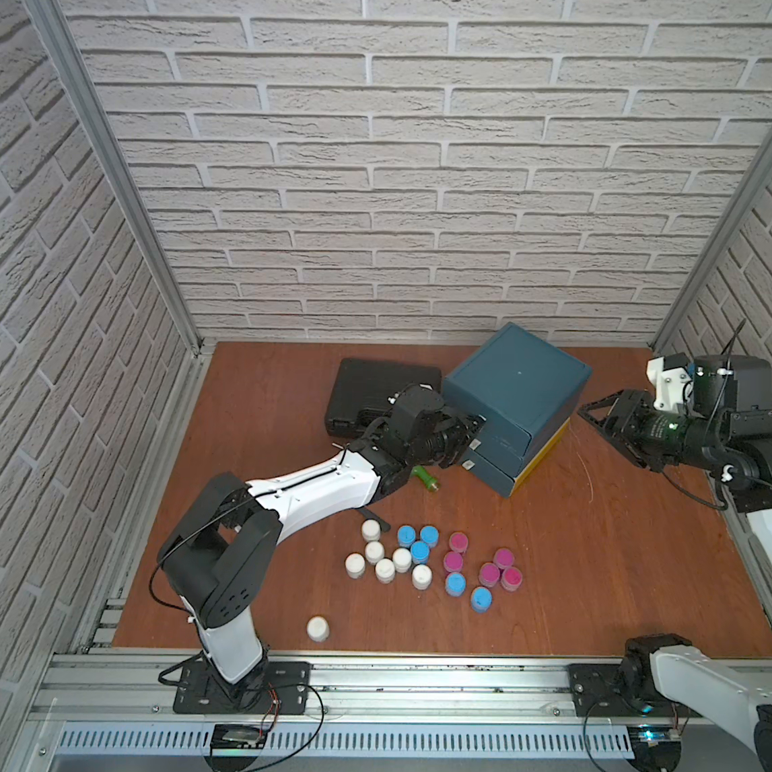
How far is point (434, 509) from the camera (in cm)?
95.6
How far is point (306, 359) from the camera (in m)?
1.206
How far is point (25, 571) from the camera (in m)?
0.717
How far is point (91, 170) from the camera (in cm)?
86.3
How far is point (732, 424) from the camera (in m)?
0.482
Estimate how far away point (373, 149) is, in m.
0.894
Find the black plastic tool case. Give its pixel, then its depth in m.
(351, 383), 1.088 m
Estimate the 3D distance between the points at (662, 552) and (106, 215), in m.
1.207
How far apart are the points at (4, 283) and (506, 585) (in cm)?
89.0
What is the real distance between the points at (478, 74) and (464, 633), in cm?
92.3
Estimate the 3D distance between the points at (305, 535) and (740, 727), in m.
0.674
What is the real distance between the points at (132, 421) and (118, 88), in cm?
60.4
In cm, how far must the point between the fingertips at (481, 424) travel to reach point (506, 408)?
5.2
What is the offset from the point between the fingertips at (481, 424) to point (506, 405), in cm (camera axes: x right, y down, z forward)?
4.2, -3.3, -0.8
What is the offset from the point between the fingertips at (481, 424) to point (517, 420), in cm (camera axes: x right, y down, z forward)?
5.2, -1.0, -4.2
